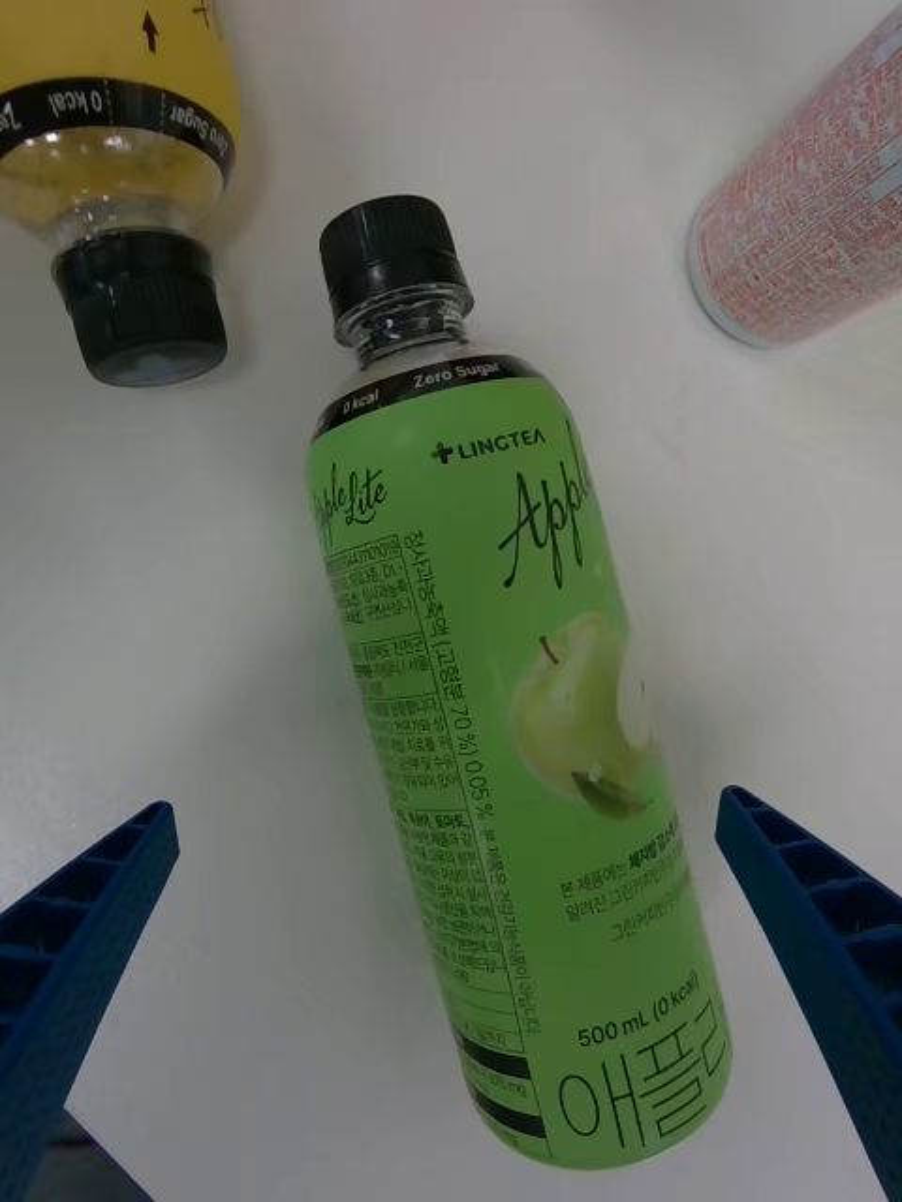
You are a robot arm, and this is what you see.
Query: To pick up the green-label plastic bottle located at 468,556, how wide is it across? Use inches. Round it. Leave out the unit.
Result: 2
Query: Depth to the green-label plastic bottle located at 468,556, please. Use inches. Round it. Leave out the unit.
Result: 6
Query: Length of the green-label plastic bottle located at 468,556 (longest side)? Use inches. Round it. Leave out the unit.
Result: 8
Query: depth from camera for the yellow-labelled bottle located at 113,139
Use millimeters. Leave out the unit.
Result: 138
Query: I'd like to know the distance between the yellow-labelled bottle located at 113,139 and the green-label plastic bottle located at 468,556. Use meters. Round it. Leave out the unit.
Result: 0.10
